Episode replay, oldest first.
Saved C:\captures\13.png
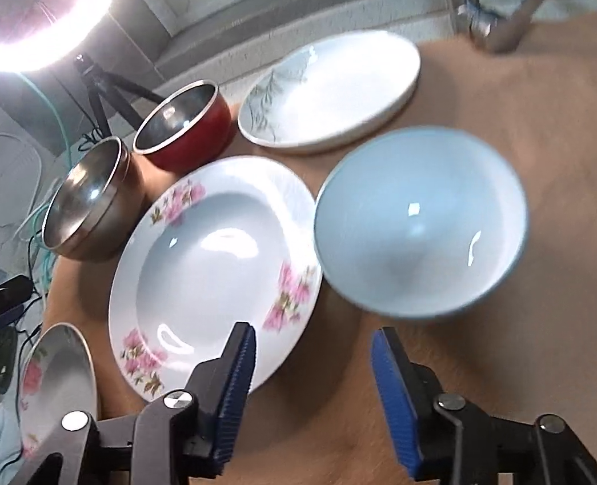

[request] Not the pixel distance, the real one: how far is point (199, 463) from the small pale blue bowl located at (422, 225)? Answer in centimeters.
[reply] Approx. 17.9 centimetres
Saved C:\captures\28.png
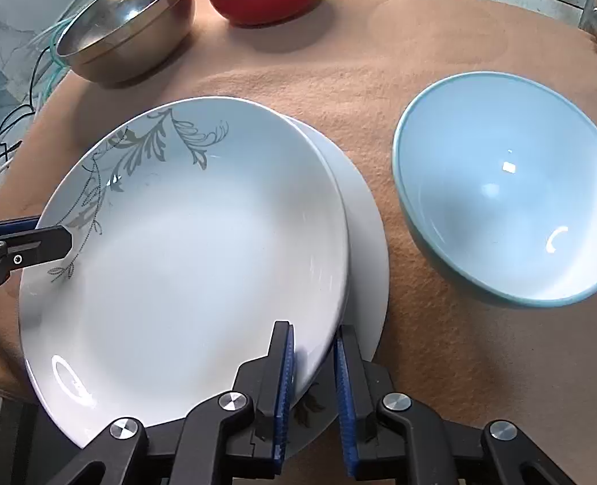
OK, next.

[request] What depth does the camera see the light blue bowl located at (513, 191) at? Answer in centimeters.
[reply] Approx. 15.3 centimetres
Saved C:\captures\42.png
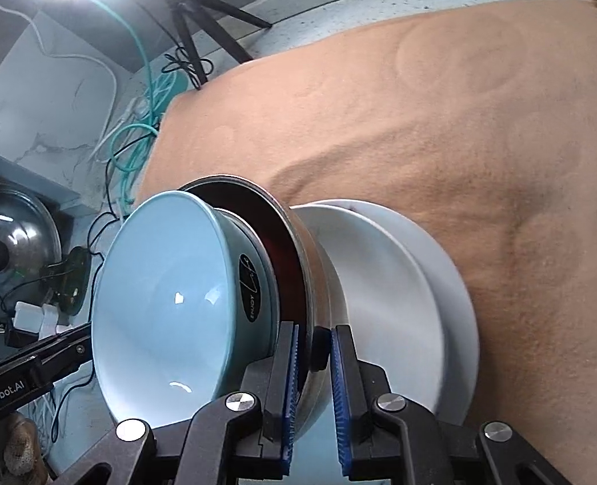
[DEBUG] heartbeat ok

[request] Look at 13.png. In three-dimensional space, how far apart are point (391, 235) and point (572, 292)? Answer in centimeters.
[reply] Approx. 11.8 centimetres
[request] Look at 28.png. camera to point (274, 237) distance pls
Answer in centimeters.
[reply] Approx. 15.9 centimetres
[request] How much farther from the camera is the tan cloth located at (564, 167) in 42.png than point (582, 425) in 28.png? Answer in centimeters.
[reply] 6.2 centimetres
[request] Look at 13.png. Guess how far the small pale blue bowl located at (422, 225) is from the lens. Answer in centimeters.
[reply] Approx. 20.3 centimetres
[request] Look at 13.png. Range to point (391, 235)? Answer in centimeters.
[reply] Approx. 20.4 centimetres
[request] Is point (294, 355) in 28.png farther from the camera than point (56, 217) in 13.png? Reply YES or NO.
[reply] NO
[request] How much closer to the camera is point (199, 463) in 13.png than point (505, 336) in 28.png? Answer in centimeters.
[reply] 8.1 centimetres
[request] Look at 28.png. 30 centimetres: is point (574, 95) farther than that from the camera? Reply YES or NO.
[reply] NO
